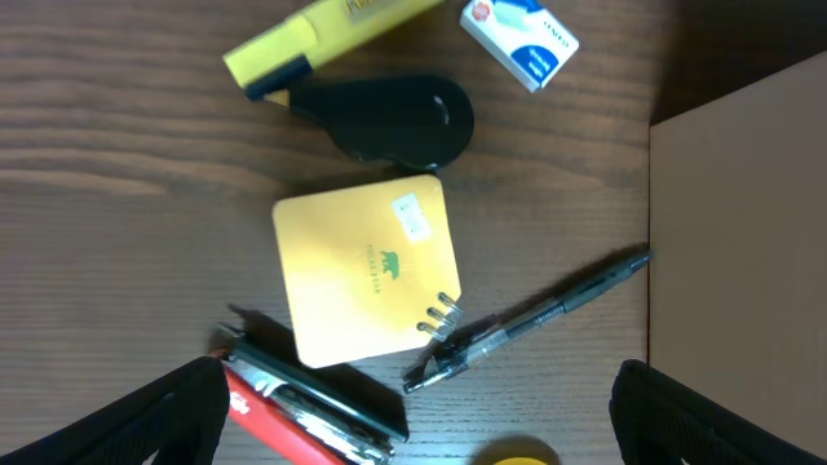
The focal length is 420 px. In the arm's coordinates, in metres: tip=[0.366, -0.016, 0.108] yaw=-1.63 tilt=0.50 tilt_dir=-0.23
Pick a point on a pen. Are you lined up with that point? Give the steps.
Pen: pixel (481, 337)
Where the gripper would land: (394, 310)
Offset right in the picture ≈ 0.045 m
Offset up in the picture ≈ -0.014 m
Picture right, in the arm's axes = (cos(yaw), sin(yaw)) = (cos(-1.63), sin(-1.63)) = (-0.059, -0.998)
Picture up, in the arm's axes = (-sin(yaw), cos(yaw)) = (0.998, -0.059)
Move = offset right * picture right + offset up * picture up = 0.045 * (-0.059, -0.998) + (-0.014) * (0.998, -0.059) = (-0.017, -0.044) m
New position = tip + move = (0.366, -0.016) + (-0.017, -0.044) = (0.349, -0.060) m
Length of the move = sqrt((-0.017)^2 + (-0.044)^2) = 0.047 m
Lined up (within 0.02 m)? 0.047 >= 0.02, so no
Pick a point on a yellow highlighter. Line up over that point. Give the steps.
Yellow highlighter: pixel (334, 25)
Where the gripper would land: (394, 310)
Offset right in the picture ≈ -0.030 m
Offset up in the picture ≈ 0.133 m
Picture right, in the arm's axes = (cos(yaw), sin(yaw)) = (cos(-1.63), sin(-1.63)) = (-0.059, -0.998)
Picture up, in the arm's axes = (-sin(yaw), cos(yaw)) = (0.998, -0.059)
Move = offset right * picture right + offset up * picture up = -0.030 * (-0.059, -0.998) + 0.133 * (0.998, -0.059) = (0.135, 0.022) m
New position = tip + move = (0.366, -0.016) + (0.135, 0.022) = (0.501, 0.006) m
Length of the move = sqrt(0.135^2 + 0.022^2) = 0.137 m
Lined up before moving (within 0.02 m)? 0.137 >= 0.02, so no
